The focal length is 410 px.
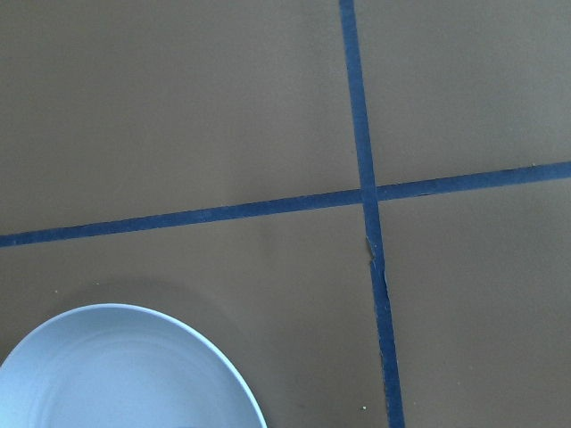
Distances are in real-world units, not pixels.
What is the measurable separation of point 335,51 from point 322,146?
0.069 metres

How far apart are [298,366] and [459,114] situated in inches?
8.06

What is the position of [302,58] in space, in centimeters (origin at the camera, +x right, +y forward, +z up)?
(1.1, 30.0, 11.2)

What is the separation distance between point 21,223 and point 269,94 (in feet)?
0.753

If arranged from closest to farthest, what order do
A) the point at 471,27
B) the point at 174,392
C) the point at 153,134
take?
the point at 471,27
the point at 174,392
the point at 153,134

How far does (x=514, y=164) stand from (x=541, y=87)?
5.3 cm

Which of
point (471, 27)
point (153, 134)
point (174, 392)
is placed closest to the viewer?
point (471, 27)

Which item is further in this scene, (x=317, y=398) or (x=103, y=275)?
(x=103, y=275)

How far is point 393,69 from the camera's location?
0.287 meters

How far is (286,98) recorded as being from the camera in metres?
0.301

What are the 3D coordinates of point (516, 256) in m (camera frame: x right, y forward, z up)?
(0.148, 0.266, -0.028)

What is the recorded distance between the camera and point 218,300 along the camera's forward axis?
30.3cm

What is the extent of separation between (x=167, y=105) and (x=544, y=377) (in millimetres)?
322

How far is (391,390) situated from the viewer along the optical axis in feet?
0.905

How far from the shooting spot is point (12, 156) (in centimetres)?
34.4

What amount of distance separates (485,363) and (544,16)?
0.231 m

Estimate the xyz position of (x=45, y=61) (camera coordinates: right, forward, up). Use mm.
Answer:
(-201, 343, 126)

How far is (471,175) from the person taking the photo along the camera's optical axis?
0.274 metres

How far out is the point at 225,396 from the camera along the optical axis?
28.7cm

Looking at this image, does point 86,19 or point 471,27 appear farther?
point 86,19

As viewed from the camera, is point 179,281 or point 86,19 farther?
point 86,19

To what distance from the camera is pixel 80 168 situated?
33.1 cm

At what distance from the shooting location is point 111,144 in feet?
1.072
